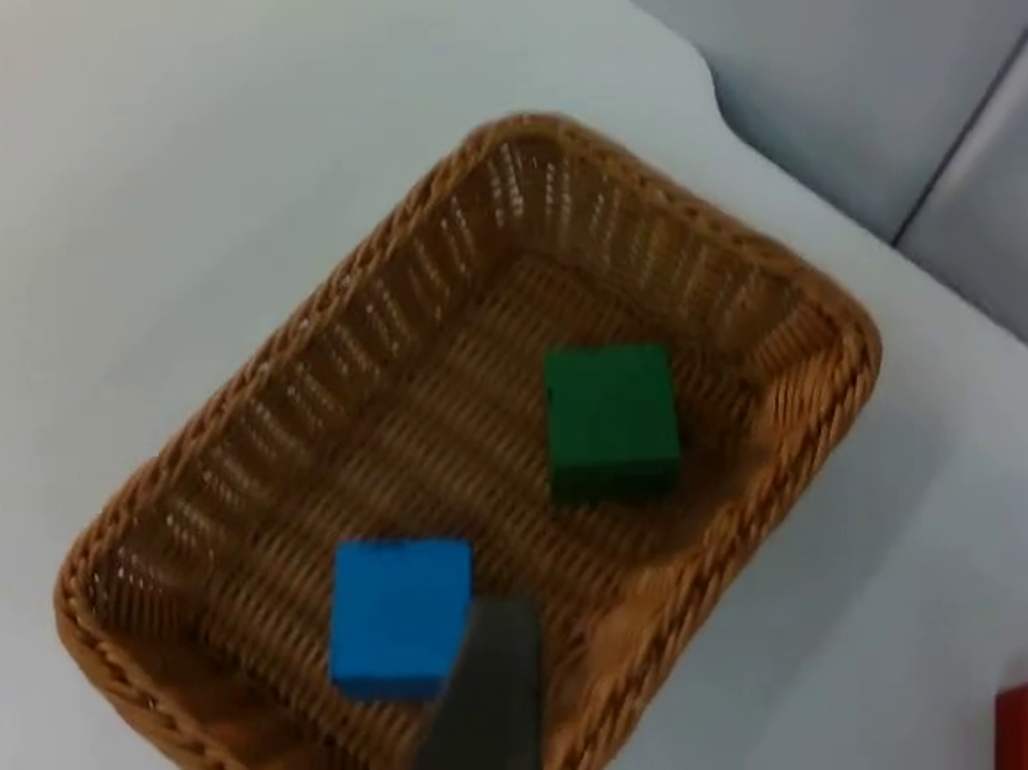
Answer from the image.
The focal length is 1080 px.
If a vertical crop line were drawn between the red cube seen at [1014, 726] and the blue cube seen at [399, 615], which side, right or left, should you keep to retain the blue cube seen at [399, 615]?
left
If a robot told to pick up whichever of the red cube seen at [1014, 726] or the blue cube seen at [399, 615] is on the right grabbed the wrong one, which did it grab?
the blue cube
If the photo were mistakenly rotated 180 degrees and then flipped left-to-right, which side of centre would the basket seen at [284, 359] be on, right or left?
left
